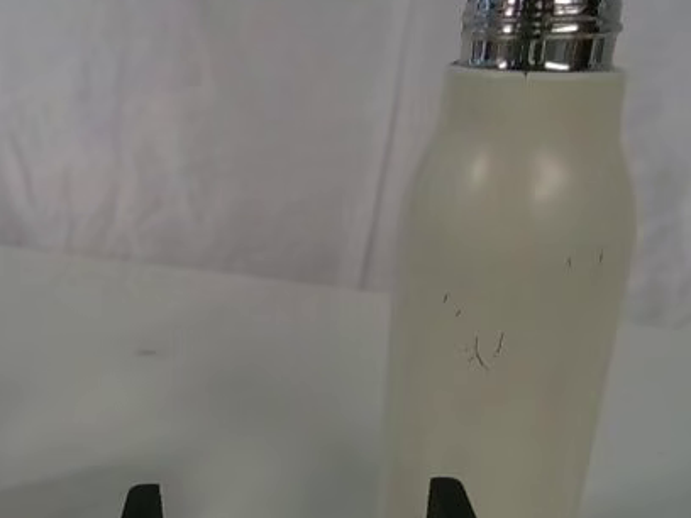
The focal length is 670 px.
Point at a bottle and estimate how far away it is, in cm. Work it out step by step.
Position in the image: (519, 232)
Opposite edges: (395, 292), (613, 333)
Apparent size = √((613 - 395)² + (333 - 292)²) = 222 px
Actual size ≈ 6.1 cm
Depth = focal length · actual size / apparent size = 670 · 6.1 / 222 = 18.4 cm
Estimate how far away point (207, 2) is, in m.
0.59
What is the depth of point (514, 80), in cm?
16.6
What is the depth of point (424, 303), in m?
0.19
